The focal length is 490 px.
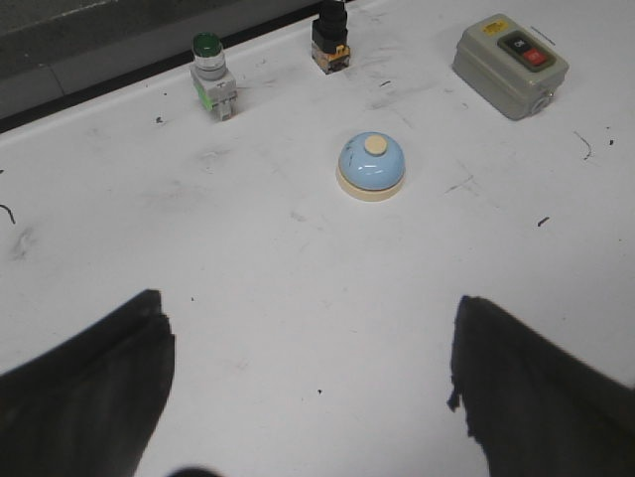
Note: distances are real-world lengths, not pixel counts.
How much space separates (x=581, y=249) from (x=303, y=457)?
11.19 inches

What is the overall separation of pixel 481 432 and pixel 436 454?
0.264 m

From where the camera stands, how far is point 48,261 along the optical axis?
1.287 feet

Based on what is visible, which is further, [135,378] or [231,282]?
[231,282]

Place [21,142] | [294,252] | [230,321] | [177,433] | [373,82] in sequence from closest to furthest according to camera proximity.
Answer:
1. [177,433]
2. [230,321]
3. [294,252]
4. [21,142]
5. [373,82]

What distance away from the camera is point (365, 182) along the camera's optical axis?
0.423m

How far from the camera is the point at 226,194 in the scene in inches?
17.10

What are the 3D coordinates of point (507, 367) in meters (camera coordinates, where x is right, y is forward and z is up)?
(0.034, 0.089, -0.027)

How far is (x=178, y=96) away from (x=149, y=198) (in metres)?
0.123

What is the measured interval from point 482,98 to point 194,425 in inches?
16.01

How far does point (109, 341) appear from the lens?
0.085 meters

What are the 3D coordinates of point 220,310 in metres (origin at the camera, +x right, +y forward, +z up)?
(-0.075, 0.377, -0.073)

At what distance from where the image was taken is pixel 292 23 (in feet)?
1.848

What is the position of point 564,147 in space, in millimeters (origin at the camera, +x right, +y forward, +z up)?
(239, 478, 67)

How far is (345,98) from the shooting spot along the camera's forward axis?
503 mm

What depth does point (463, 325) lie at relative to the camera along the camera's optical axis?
106 mm

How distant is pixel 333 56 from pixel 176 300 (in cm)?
29.1

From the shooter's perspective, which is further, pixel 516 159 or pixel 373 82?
pixel 373 82

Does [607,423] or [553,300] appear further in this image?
[553,300]

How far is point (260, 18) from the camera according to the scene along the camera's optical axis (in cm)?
54.1

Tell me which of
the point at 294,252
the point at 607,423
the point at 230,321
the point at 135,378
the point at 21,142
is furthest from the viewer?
the point at 21,142

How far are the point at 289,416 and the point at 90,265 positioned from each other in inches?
7.78

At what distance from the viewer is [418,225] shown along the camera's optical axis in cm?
42.5
